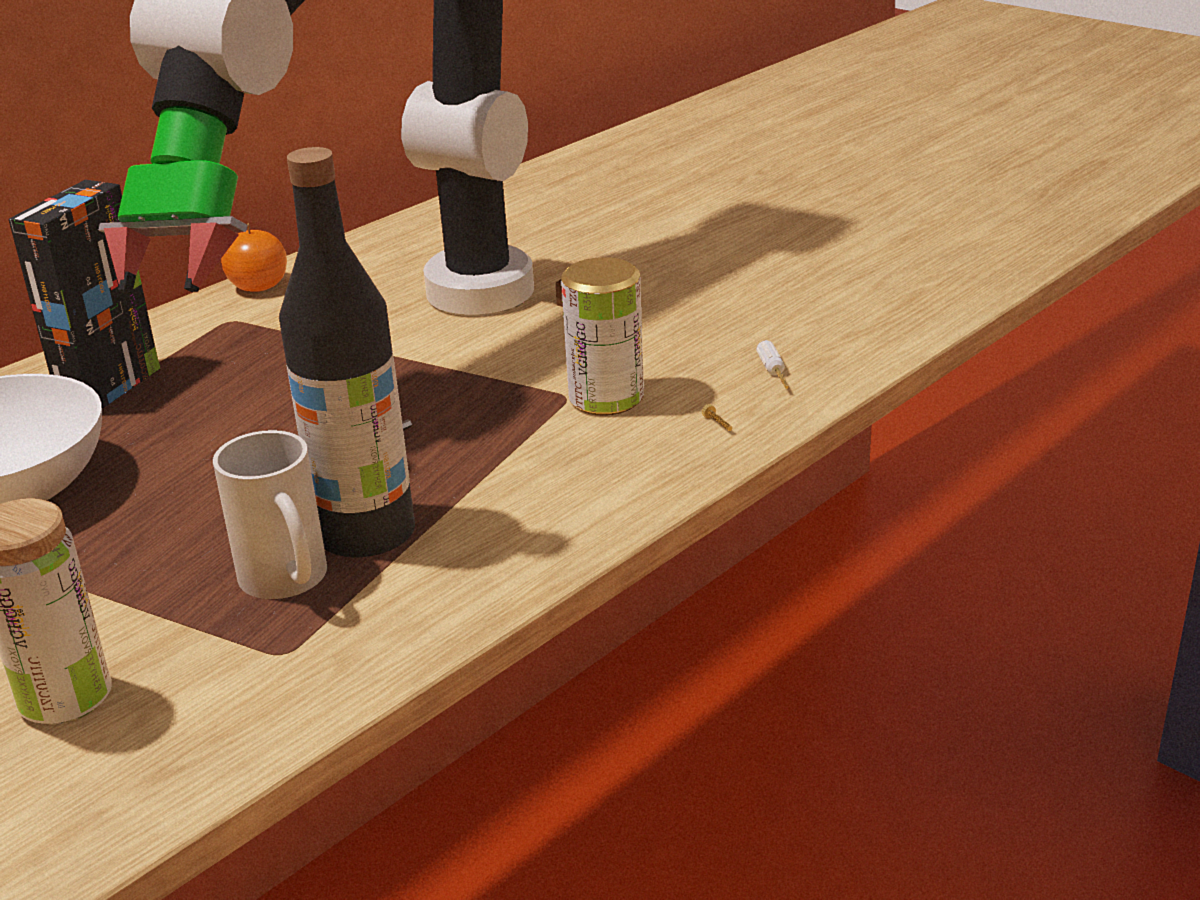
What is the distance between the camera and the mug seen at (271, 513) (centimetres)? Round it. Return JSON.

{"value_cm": 105}

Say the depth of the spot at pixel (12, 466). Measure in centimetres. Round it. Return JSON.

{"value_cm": 126}

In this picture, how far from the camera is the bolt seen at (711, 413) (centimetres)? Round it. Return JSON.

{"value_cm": 127}

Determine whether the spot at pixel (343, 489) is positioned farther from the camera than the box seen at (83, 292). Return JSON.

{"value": false}

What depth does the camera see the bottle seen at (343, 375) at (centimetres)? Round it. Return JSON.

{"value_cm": 105}

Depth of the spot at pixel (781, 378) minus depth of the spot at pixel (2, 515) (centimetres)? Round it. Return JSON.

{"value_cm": 38}

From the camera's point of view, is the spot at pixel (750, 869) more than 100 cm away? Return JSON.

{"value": true}

